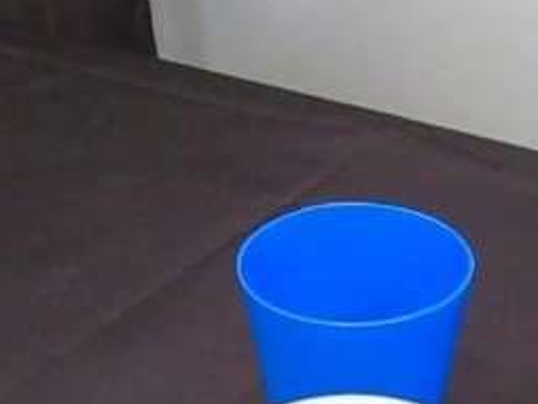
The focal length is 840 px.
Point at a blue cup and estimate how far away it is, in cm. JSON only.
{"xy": [354, 286], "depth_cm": 26.8}
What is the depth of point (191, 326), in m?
0.343
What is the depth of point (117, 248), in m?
0.396
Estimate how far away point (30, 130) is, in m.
0.517
